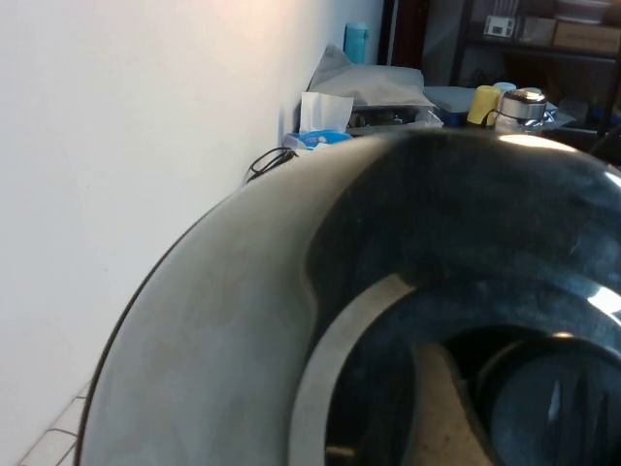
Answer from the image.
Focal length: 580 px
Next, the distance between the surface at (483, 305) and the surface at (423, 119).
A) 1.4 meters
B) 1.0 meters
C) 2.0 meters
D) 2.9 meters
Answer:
C)
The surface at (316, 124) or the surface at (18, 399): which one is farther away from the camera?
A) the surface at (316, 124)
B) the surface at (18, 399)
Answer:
A)
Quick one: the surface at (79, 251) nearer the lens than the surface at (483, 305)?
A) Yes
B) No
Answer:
B)
